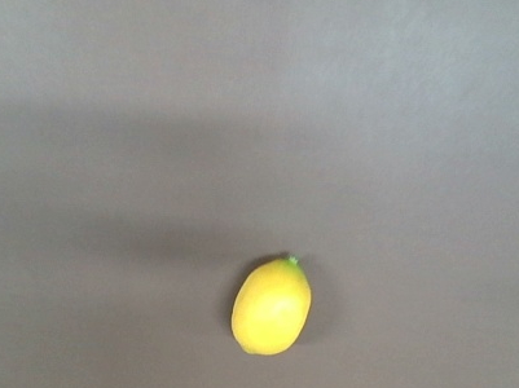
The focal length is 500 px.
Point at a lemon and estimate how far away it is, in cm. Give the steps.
Position in the image: (272, 307)
Opposite edges: (248, 353), (296, 258)
Span in pixels = √((296 − 248)² + (353 − 258)²) = 106 px
Actual span ≈ 9.2 cm
Distance = focal length × actual span ÷ span in pixels = 500 × 9.2 ÷ 106 = 43.4 cm
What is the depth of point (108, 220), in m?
0.47
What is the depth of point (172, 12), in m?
0.41
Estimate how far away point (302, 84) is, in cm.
41.5
